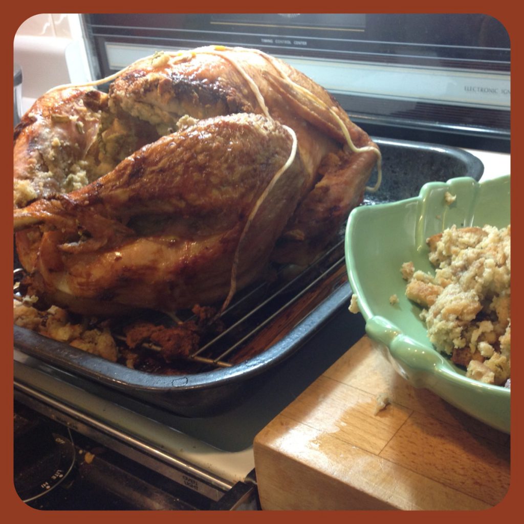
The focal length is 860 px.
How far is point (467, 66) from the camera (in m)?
0.827
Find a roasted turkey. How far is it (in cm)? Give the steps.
Pixel: (181, 179)
Edge pixels: (14, 224), (365, 135)
Size in pixels = √((365 − 14)² + (224 − 135)²) = 362 px
True size ≈ 29.2 cm
Distance = focal length × true size ÷ size in pixels = 860 × 29.2 ÷ 362 = 69.4 cm
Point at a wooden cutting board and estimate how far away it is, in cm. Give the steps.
Pixel: (377, 445)
Edge pixels: (256, 437), (507, 458)
Size in pixels = √((507 − 256)² + (458 − 437)²) = 252 px
True size ≈ 16.9 cm
Distance = focal length × true size ÷ size in pixels = 860 × 16.9 ÷ 252 = 57.7 cm
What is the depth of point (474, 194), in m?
0.702
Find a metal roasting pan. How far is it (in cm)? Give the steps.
Pixel: (297, 332)
Edge pixels: (20, 379), (479, 162)
Size in pixels = √((479 − 20)² + (379 − 162)²) = 508 px
True size ≈ 38.0 cm
Distance = focal length × true size ÷ size in pixels = 860 × 38.0 ÷ 508 = 64.3 cm
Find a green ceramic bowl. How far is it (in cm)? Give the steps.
Pixel: (385, 280)
Edge pixels: (410, 200), (443, 399)
Size in pixels = √((443 − 410)² + (399 − 200)²) = 202 px
True size ≈ 14.8 cm
Distance = focal length × true size ÷ size in pixels = 860 × 14.8 ÷ 202 = 63.0 cm
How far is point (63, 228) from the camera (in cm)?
66.3
